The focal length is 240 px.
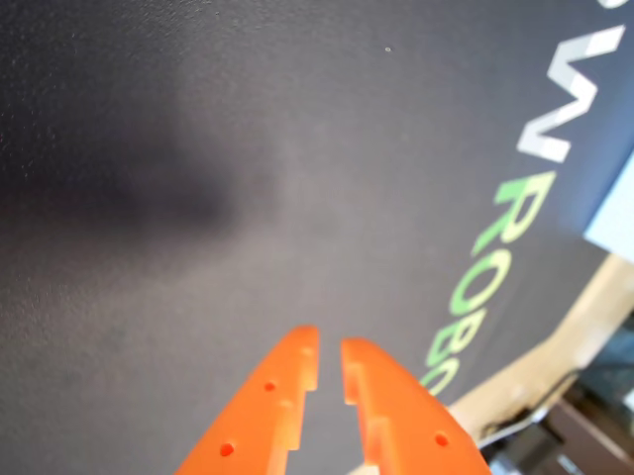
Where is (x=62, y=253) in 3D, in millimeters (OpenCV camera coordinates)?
(-104, 7, 101)

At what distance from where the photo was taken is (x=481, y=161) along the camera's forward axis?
0.203 meters

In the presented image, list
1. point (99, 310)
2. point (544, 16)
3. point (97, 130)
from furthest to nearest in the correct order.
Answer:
point (544, 16)
point (99, 310)
point (97, 130)

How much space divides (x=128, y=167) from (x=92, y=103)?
0.079 feet

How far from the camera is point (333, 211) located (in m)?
0.157

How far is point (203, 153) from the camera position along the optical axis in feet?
0.363

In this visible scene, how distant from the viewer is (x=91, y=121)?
8.9cm

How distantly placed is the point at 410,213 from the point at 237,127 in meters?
0.141

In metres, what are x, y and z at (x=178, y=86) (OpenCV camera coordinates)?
(-0.052, -0.060, 0.097)

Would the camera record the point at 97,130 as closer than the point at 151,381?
Yes

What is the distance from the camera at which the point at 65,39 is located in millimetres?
78

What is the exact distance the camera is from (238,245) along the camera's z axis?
137 millimetres

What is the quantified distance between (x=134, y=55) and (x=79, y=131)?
0.034 m

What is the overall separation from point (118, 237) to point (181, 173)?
0.040 metres

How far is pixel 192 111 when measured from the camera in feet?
0.336

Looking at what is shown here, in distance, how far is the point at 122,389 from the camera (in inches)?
5.48

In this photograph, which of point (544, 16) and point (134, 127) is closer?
point (134, 127)

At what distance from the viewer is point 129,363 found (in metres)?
0.136

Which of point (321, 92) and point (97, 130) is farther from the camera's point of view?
point (321, 92)

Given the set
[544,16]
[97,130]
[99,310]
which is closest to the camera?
[97,130]

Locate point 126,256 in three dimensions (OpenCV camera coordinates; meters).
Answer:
(-0.085, 0.009, 0.113)

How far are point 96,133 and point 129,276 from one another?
64 millimetres

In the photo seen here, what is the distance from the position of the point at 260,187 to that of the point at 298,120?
0.039 meters
